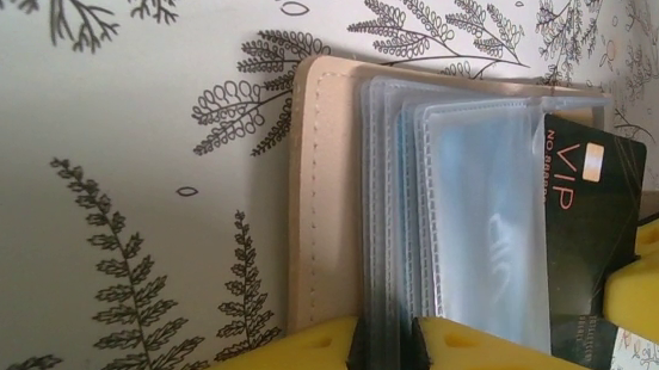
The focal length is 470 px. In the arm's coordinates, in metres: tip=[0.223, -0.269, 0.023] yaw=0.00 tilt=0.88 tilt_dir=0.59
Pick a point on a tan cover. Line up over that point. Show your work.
Tan cover: at (325, 155)
Going straight down, the gripper lands at: (387, 338)
Error right in the picture ≈ -0.011 m
Error up in the picture ≈ 0.037 m
Picture right, in the arm's axes = (cos(yaw), sin(yaw)) = (cos(0.00), sin(0.00)) = (1.000, 0.000)
Picture up, in the arm's axes = (-sin(yaw), cos(yaw)) = (0.000, 1.000)
Move = error right × picture right + error up × picture up = -0.011 × (1.000, 0.000) + 0.037 × (0.000, 1.000) = (-0.011, 0.037) m
Target = tip + move = (0.223, -0.269) + (-0.011, 0.037) = (0.212, -0.232) m
Length of the move = √((-0.011)² + 0.037²) = 0.039 m
Lined up before the move (within 0.02 m)? 0.039 ≥ 0.02, so no
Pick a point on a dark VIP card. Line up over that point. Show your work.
Dark VIP card: at (593, 166)
Going straight down, the gripper lands at: (387, 338)
Error right in the picture ≈ 0.078 m
Error up in the picture ≈ 0.034 m
Picture right, in the arm's axes = (cos(yaw), sin(yaw)) = (cos(0.00), sin(0.00)) = (1.000, 0.000)
Picture up, in the arm's axes = (-sin(yaw), cos(yaw)) = (0.000, 1.000)
Move = error right × picture right + error up × picture up = 0.078 × (1.000, 0.000) + 0.034 × (0.000, 1.000) = (0.078, 0.034) m
Target = tip + move = (0.223, -0.269) + (0.078, 0.034) = (0.301, -0.235) m
Length of the move = √(0.078² + 0.034²) = 0.085 m
Lined up before the move (within 0.02 m)? 0.085 ≥ 0.02, so no
